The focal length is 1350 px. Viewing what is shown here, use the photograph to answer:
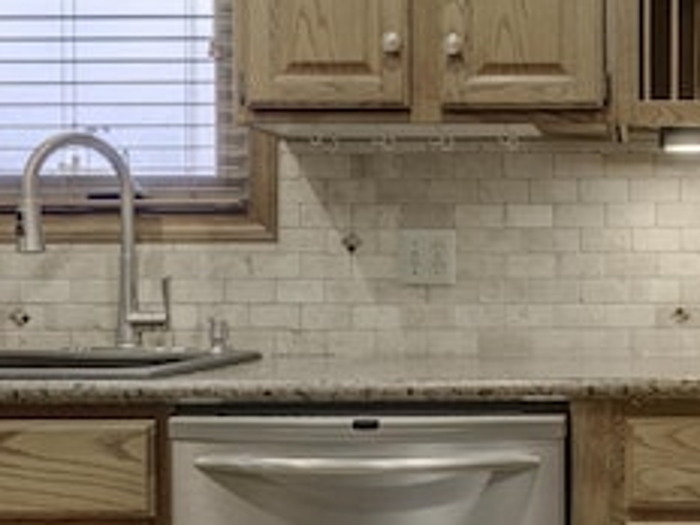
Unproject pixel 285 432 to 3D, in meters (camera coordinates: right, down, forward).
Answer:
(-0.10, 0.27, 2.13)

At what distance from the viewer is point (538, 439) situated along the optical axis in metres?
2.14

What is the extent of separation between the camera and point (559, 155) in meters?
2.73

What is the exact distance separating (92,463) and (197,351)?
0.55m

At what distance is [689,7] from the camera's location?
2.70 m

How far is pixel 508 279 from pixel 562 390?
0.61m

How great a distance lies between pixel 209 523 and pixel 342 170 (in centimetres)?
87

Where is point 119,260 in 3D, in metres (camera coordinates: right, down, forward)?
(-0.47, 0.00, 2.76)

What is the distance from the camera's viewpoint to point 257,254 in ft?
9.02

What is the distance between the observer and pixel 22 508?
2.14 meters

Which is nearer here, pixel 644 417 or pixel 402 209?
pixel 644 417

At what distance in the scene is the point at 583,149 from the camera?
2.73m

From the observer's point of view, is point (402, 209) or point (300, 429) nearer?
point (300, 429)

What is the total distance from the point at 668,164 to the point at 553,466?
84 cm

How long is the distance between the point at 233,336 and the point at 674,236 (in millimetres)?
912

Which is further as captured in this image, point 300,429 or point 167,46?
point 167,46

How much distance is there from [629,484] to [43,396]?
934 millimetres

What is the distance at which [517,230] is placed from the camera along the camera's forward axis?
2.74 meters

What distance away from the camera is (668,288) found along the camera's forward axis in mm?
2736

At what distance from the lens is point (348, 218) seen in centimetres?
275

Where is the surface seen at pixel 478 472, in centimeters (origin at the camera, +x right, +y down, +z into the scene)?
(20, 32, 212)
